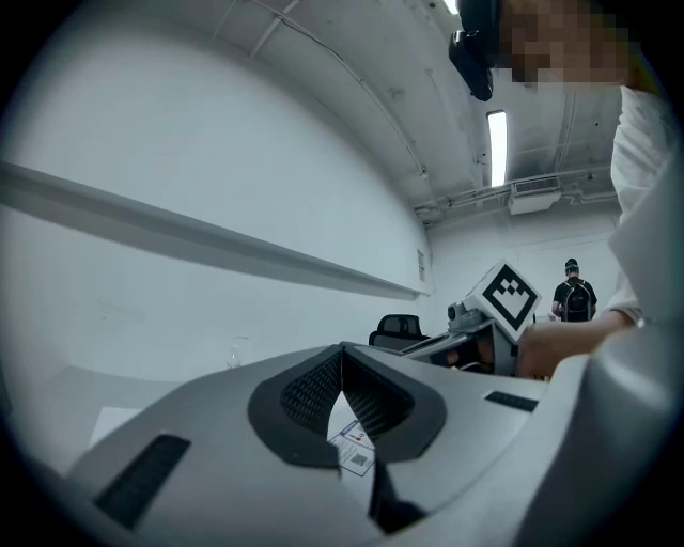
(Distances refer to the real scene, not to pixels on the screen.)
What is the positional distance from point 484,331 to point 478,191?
336.8 centimetres

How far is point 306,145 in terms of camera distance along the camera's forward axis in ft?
3.383

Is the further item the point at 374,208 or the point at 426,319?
the point at 426,319

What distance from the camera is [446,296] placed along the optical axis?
2.767 m

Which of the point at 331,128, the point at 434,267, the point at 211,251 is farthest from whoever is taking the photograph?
the point at 434,267

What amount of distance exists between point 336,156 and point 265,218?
0.983 metres

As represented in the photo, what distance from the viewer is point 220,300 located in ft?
2.262

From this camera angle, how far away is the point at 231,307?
2.378 ft

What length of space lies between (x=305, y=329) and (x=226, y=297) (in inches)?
20.99

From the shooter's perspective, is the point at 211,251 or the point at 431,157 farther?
the point at 431,157

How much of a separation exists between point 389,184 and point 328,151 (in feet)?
3.998

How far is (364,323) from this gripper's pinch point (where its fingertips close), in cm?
148.2

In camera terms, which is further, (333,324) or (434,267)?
(434,267)

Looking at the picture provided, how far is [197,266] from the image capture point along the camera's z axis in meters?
0.625

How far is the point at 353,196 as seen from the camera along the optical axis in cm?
138.0

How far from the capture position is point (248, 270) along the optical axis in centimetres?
81.9

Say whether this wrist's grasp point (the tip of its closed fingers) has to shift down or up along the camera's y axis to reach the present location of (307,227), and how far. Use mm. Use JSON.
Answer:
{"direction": "up", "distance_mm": 322}

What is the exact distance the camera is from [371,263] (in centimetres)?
144.0

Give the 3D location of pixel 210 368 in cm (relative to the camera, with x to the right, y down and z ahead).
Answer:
(-63.7, 47.7, 58.5)

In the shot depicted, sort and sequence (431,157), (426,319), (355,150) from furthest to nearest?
(426,319), (431,157), (355,150)

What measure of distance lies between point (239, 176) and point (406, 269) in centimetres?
203.0

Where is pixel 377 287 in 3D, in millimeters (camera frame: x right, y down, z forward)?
(410, 194, 1752)

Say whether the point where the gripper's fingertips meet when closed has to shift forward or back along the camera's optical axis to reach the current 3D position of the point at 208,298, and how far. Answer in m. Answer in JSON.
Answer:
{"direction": "forward", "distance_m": 0.539}

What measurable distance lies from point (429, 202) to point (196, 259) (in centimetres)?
320.0

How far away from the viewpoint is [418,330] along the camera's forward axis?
101.1 centimetres

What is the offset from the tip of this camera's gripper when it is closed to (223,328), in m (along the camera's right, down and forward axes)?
(-0.592, 0.238, 0.568)

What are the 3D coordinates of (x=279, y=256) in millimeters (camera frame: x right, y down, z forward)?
(-383, -85, 969)
